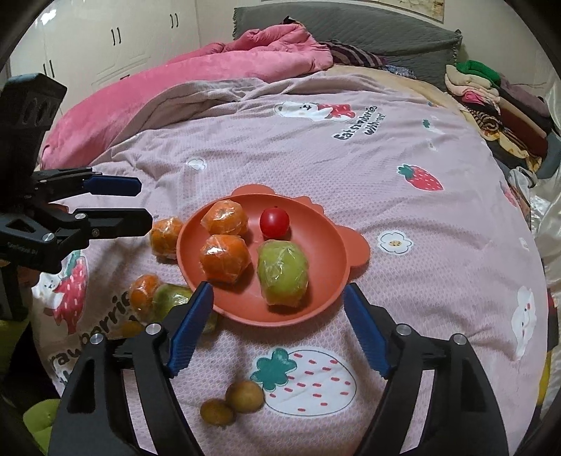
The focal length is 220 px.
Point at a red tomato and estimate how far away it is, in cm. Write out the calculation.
Pixel: (274, 222)
Endpoints: (259, 223), (289, 223)
Span in the image = 289 - 259 = 30 px
Real span: about 2.9 cm
Distance from the camera = focal length * real span / span in the image = 220 * 2.9 / 30 = 21.3 cm
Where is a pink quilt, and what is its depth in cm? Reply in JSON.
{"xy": [224, 60], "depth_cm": 46.2}
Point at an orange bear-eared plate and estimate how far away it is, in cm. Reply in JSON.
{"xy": [326, 225], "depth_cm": 19.2}
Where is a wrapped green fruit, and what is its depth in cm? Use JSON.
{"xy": [282, 274], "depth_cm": 13.9}
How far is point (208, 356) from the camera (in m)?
0.143
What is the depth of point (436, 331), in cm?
13.2
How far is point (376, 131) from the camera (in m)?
0.343
